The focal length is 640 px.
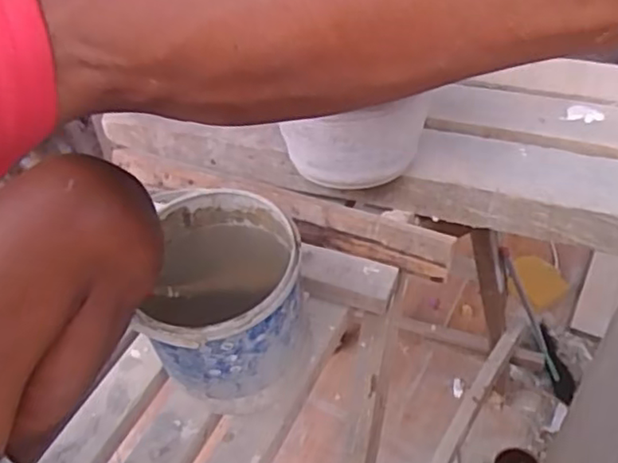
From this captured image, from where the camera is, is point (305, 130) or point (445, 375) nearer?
point (305, 130)

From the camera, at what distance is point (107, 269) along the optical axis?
1.533ft

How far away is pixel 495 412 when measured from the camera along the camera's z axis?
1940mm

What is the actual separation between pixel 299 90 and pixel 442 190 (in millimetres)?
565

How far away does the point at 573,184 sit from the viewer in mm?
755

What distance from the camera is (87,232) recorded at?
432 millimetres

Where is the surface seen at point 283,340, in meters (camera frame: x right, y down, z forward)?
(-0.026, 0.110, 0.646)

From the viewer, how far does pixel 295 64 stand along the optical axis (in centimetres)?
23.2

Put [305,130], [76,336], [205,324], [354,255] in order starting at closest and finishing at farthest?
1. [76,336]
2. [205,324]
3. [305,130]
4. [354,255]

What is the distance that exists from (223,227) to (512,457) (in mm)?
706

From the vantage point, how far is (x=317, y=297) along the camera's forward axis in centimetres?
79.0

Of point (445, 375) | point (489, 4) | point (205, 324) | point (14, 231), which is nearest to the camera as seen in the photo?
point (489, 4)

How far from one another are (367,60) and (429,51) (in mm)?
23

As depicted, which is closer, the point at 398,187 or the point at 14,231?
the point at 14,231

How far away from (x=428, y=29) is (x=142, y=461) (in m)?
0.616

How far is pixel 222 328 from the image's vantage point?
578 mm

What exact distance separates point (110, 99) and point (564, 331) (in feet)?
6.681

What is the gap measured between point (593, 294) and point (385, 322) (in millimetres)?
1758

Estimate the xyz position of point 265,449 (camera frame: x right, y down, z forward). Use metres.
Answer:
(-0.047, 0.238, 0.693)

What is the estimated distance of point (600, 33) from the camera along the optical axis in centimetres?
18.4

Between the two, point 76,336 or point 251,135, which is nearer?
point 76,336

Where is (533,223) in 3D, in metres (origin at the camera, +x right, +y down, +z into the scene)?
(0.271, -0.010, 0.762)

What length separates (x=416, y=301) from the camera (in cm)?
216.2
